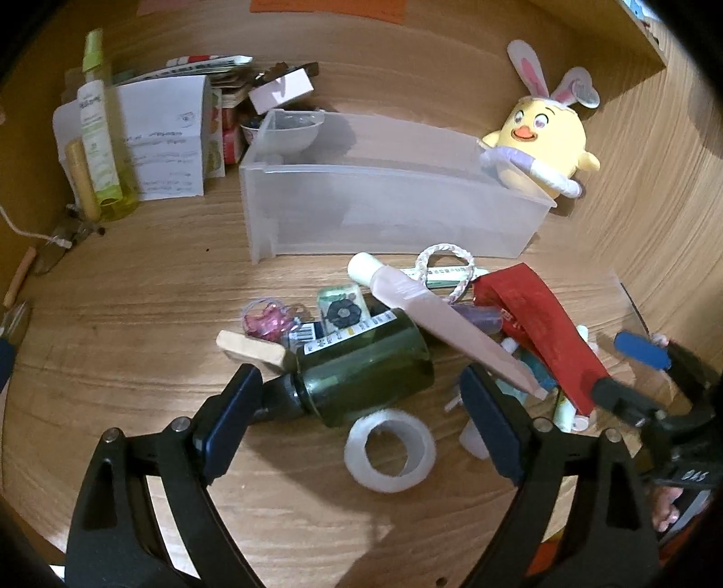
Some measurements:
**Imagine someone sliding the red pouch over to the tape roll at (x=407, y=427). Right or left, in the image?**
Left.

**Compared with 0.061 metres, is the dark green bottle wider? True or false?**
False.

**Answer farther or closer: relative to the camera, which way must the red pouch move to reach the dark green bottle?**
Closer.

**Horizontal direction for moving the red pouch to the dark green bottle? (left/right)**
Left.

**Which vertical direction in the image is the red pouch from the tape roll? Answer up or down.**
Up.

